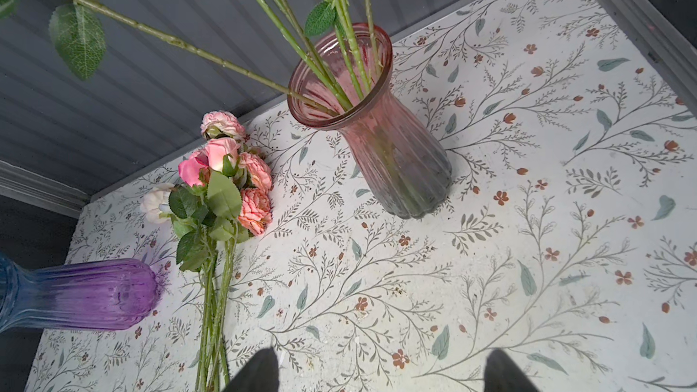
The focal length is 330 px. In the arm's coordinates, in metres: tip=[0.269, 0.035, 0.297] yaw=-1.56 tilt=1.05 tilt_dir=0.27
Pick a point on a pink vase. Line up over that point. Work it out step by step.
Pink vase: at (402, 160)
Going straight down, the gripper lands at: (494, 379)
Gap right in the image ≈ -0.045 m
Gap up in the image ≈ 0.181 m
Image right, in the arm's axes = (cos(yaw), sin(yaw)) = (cos(-1.56), sin(-1.56)) = (0.011, -1.000)
Image up, in the arm's axes = (-sin(yaw), cos(yaw)) = (1.000, 0.011)
Move = gap right · image right + gap up · image up = -0.045 · (0.011, -1.000) + 0.181 · (1.000, 0.011) = (0.181, 0.047) m
Target = tip + move = (0.269, 0.035) + (0.181, 0.047) = (0.450, 0.082) m
Distance to move = √(0.181² + 0.047²) = 0.187 m
Lined up before the move (within 0.02 m)? 0.187 ≥ 0.02, so no
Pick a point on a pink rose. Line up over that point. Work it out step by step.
Pink rose: at (255, 217)
Going straight down, the gripper lands at: (494, 379)
Gap right in the image ≈ -0.311 m
Gap up in the image ≈ 0.205 m
Image right, in the arm's axes = (cos(yaw), sin(yaw)) = (cos(-1.56), sin(-1.56)) = (0.011, -1.000)
Image up, in the arm's axes = (-sin(yaw), cos(yaw)) = (1.000, 0.011)
Move = gap right · image right + gap up · image up = -0.311 · (0.011, -1.000) + 0.205 · (1.000, 0.011) = (0.202, 0.313) m
Target = tip + move = (0.269, 0.035) + (0.202, 0.313) = (0.471, 0.348) m
Distance to move = √(0.202² + 0.313²) = 0.373 m
Lined up before the move (within 0.02 m)? 0.373 ≥ 0.02, so no
